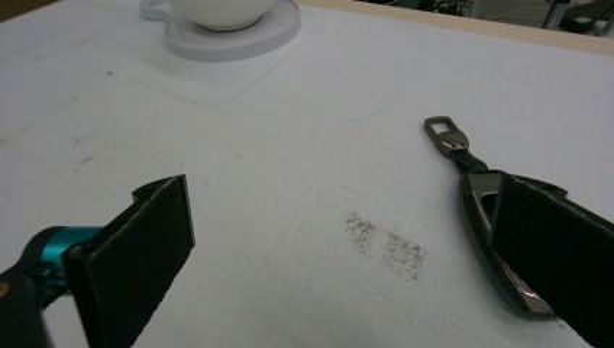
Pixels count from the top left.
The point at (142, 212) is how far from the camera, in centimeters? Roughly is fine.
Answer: 7
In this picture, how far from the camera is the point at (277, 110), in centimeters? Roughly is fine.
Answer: 28
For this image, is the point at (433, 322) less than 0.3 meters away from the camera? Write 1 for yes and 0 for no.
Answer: 1
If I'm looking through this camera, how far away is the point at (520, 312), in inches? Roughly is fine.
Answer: 6
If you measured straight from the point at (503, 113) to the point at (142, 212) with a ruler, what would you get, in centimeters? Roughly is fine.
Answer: 27
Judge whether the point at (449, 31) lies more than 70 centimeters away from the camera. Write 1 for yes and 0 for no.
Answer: 0
